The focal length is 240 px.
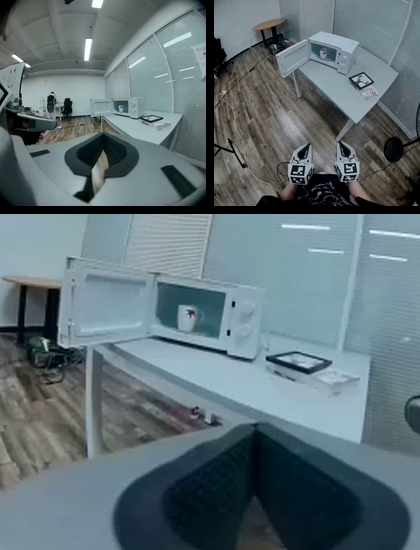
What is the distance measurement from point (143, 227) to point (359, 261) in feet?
6.43

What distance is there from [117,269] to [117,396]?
59.33 inches

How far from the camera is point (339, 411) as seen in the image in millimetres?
534

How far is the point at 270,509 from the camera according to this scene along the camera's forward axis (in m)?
0.11

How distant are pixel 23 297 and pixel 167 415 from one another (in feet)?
6.88

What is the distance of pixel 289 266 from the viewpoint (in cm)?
132.0

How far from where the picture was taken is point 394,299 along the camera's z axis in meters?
1.03

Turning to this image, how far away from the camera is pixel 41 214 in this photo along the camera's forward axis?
7.493 feet

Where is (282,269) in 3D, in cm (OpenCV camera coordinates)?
(44.6, -68.0, 134.8)

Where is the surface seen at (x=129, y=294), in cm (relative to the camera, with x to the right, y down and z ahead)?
(-28.4, -28.4, 79.1)

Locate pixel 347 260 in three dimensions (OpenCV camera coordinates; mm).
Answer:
(772, -652, 1108)

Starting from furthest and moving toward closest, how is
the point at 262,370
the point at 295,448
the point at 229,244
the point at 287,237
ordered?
the point at 229,244 > the point at 287,237 > the point at 262,370 > the point at 295,448

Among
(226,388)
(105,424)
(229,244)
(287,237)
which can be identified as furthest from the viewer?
(105,424)

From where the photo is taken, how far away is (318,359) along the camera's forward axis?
795 millimetres

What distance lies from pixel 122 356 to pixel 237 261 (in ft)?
3.73

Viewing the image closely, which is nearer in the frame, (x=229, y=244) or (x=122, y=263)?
(x=229, y=244)

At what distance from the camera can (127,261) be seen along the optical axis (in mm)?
2240

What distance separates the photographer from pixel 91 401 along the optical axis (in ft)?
3.40

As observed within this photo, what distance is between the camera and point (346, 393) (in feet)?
2.10

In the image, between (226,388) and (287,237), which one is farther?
(287,237)

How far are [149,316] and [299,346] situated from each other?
77.7cm

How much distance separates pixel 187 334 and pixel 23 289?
8.277 ft

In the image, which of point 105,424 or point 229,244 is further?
point 105,424
